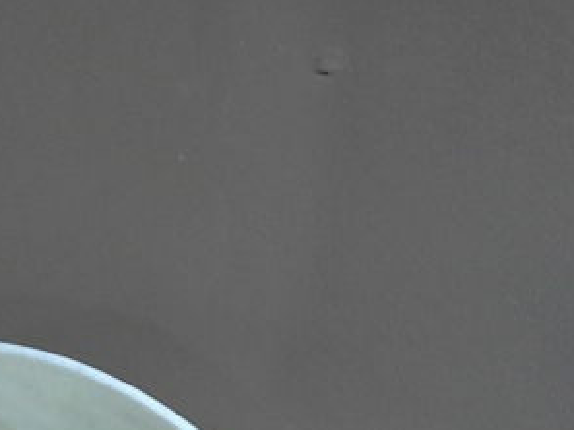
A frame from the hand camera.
(1) So how far away from us is pixel [573, 28] in this picture in mm?
Solution: 192 mm
(2) I need to know: is pixel [536, 200] over 410 mm from the camera? Return a boolean.
Solution: false
(3) Pixel [223, 90] — depth in mm?
Solution: 211 mm
